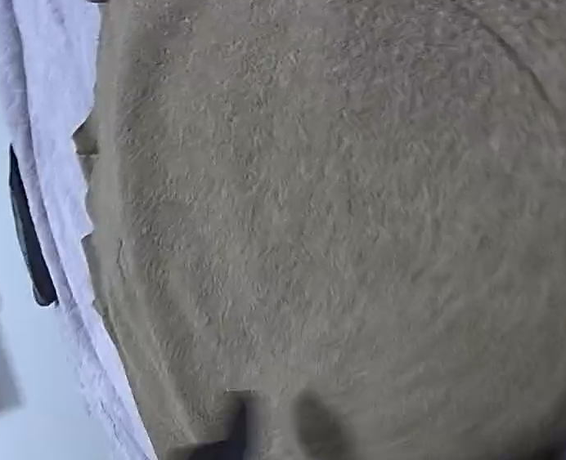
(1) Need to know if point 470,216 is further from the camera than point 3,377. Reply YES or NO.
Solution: NO
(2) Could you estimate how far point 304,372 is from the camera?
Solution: approx. 120 millimeters
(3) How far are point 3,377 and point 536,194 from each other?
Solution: approx. 1754 millimeters
